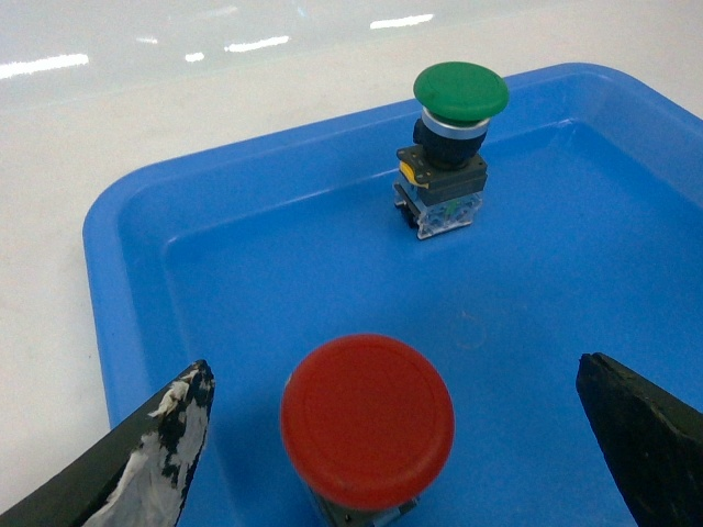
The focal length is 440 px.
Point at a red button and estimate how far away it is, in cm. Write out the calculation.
Position in the image: (368, 418)
Edge pixels: (320, 347), (417, 501)
Size in the image = sqrt((417 - 320)^2 + (501 - 347)^2) = 182 px
Actual size ≈ 3.8 cm
Distance = focal length * actual size / size in the image = 440 * 3.8 / 182 = 9.2 cm
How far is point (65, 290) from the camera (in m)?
0.201
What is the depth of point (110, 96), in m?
0.307
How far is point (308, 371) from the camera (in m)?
0.099
